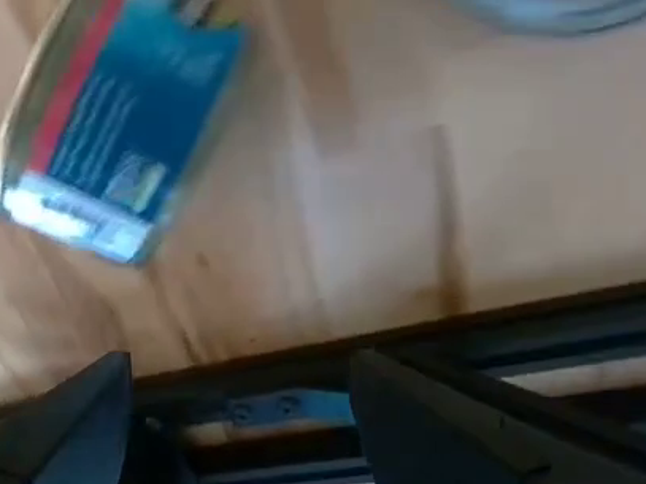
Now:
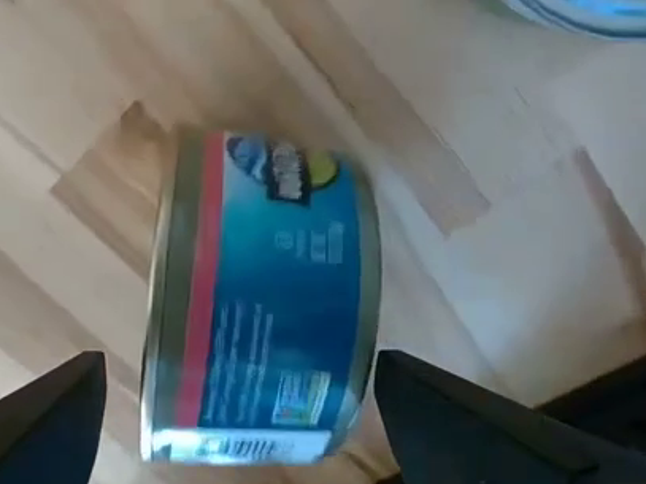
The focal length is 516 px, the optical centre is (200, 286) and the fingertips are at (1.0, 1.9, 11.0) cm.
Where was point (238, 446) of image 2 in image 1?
[73, 214]
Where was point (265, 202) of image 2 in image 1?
[166, 8]
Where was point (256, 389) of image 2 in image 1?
[101, 158]
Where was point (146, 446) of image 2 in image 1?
out of view
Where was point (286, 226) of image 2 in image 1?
[174, 34]
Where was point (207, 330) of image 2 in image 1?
[79, 85]
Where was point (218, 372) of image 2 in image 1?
[74, 128]
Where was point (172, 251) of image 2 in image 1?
[70, 14]
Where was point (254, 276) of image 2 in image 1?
[131, 61]
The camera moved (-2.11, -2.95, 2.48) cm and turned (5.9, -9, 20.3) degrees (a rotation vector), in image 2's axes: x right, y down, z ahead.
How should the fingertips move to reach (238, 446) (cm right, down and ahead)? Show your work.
Same point in image 1: (73, 214)
Lens distortion: small
Without the rotation = (73, 214) rotated by (-5.9, 9, -20.3) degrees = (148, 301)
Parallax in y = 301 - 446 = -145 px
Pixels from centre = 301 - 286 = 15 px
Depth = (focal length * move down - pixels from centre * move ahead) / parallax = (516 * (-2.95) - 15 * 2.48) / (-145) = (-1522.2 - 37.2) / (-145) = -1559.4 / (-145) = 10.8 cm
Right of the camera = (x - centre x) * depth / focal length = (238 - 200) * 10.8 / 516 = 0.8 cm
Down from the camera = (y - centre y) * depth / focal length = (446 - 286) * 10.8 / 516 = 3.3 cm
Offset = (right, down, depth) - fingertips = (0.8, 3.3, 10.8) - (1.0, 1.9, 11.0) = (-0.2, 1.4, -0.2) cm
Between the fingers? maybe
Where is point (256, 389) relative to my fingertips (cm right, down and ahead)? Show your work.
Same point in image 1: (101, 158)
Lens distortion: small
Without the rotation = (101, 158) rotated by (-5.9, 9, -20.3) degrees = (155, 241)
Parallax in y = 241 - 389 = -148 px
Pixels from centre = 241 - 286 = -45 px
Depth = (focal length * move down - pixels from centre * move ahead) / parallax = (516 * (-2.95) - (-45) * 2.48) / (-148) = (-1522.2 - (-111.6)) / (-148) = -1410.6 / (-148) = 9.5 cm
Right of the camera = (x - centre x) * depth / focal length = (256 - 200) * 9.5 / 516 = 1.0 cm
Down from the camera = (y - centre y) * depth / focal length = (389 - 286) * 9.5 / 516 = 1.9 cm
Offset = (right, down, depth) - fingertips = (1.0, 1.9, 9.5) - (1.0, 1.9, 11.0) = (0.0, 0.0, -1.5) cm
Between the fingers? yes
